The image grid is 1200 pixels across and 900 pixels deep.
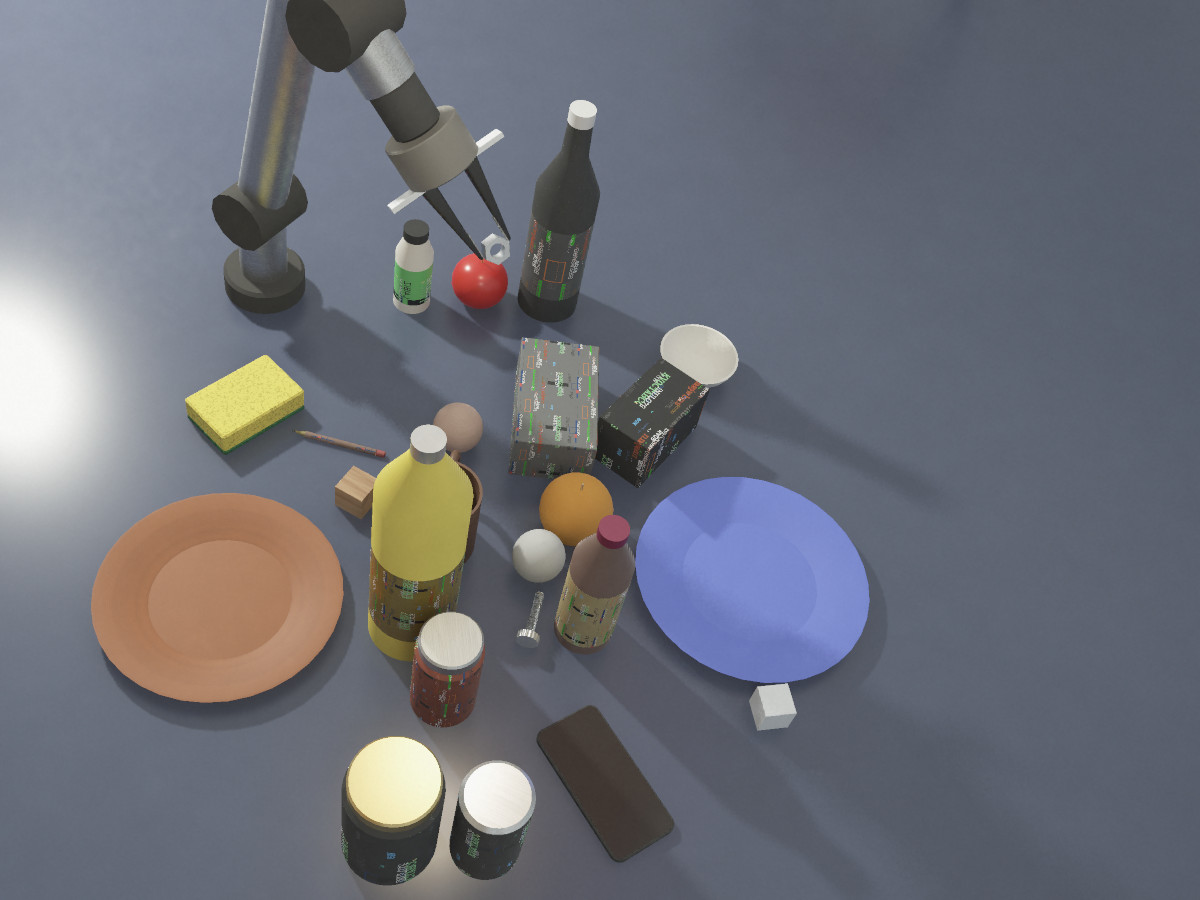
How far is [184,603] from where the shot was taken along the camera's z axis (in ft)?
4.108

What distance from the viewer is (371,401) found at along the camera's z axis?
145.2 cm

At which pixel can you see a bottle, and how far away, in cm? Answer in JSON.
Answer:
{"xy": [413, 268], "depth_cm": 148.4}

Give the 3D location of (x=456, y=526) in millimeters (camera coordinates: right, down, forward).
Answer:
(-125, 67, 1092)

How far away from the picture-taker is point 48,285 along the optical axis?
1.477 m

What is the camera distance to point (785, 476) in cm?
148.7

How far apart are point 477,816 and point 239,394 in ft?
1.910

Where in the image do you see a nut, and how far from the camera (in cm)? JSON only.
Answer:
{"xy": [489, 243], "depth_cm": 124.8}

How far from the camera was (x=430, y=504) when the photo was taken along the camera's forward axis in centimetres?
106.7

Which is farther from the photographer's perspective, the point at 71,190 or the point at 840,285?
the point at 840,285

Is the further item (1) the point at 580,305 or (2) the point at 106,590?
(1) the point at 580,305

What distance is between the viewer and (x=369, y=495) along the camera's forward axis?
4.389ft

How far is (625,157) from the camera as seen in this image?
1798 millimetres

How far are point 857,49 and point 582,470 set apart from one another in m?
1.049

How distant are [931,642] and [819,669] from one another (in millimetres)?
151

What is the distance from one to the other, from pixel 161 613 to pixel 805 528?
0.702 m

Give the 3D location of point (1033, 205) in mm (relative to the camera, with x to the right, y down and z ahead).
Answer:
(656, -370, 1890)

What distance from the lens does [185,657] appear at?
1.216m

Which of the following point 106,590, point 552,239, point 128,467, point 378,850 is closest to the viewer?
point 378,850
